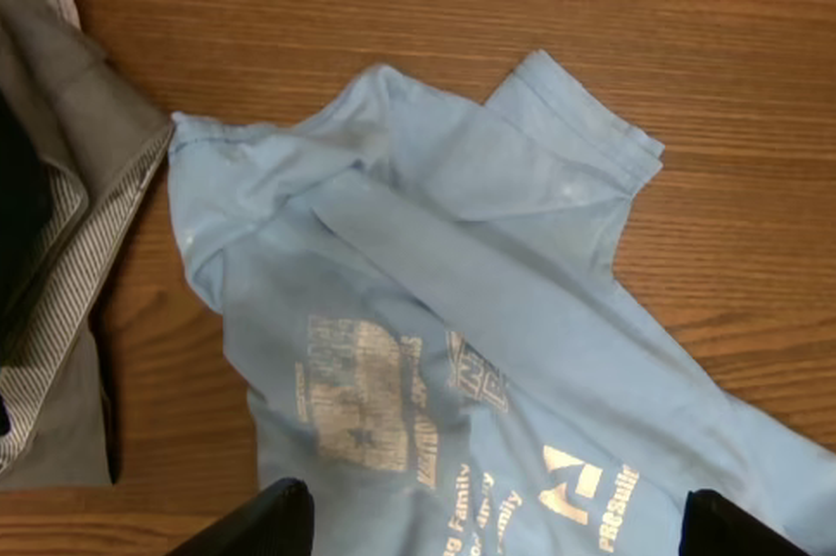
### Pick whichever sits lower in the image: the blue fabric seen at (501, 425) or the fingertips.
the fingertips

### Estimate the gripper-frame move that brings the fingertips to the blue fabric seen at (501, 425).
0.1 inches right; 5.2 inches down; 7.6 inches forward

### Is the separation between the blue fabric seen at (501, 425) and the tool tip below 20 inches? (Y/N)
Y

